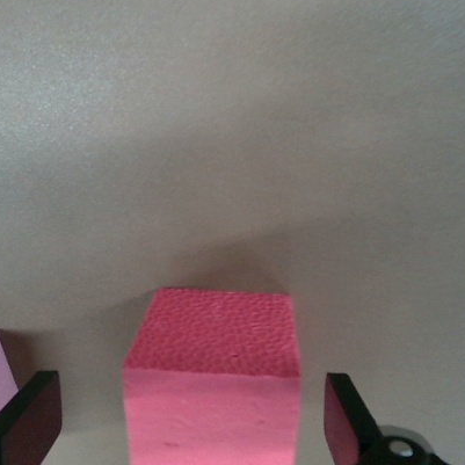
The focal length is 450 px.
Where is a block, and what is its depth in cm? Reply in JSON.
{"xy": [212, 357], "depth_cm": 15.6}
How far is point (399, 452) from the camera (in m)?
0.103
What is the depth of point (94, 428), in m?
0.238
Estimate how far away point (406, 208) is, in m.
0.184
